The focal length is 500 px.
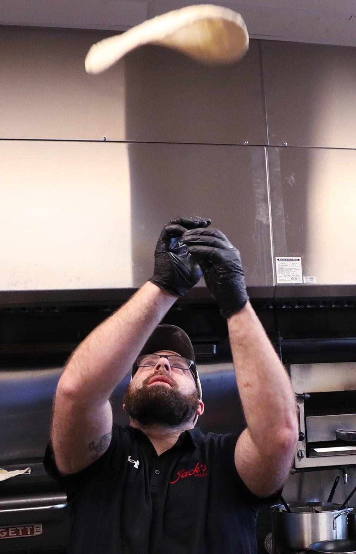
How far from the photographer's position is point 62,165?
1.93 meters

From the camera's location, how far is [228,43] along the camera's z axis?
1377mm

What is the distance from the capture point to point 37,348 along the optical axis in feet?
7.00

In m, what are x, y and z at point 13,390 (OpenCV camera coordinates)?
(-0.68, 0.47, 2.10)

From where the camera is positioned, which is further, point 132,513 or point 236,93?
point 236,93

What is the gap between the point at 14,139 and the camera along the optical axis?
1.93 metres

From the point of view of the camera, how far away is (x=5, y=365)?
212 cm

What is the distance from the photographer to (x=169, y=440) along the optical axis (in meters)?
1.35

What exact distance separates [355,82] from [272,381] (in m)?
1.65

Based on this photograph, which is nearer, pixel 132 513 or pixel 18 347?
pixel 132 513

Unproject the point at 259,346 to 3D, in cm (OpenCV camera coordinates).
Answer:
(18, 15, 111)

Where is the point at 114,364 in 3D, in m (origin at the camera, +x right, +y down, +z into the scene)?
(-0.14, 0.19, 1.12)

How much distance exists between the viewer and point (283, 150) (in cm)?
207

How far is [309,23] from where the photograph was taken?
205cm

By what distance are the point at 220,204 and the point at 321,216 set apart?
0.42m

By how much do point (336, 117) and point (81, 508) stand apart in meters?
1.80

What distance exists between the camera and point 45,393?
2.11m

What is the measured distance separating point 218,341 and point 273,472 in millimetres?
1075

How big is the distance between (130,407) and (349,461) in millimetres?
1117

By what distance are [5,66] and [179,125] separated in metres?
0.72
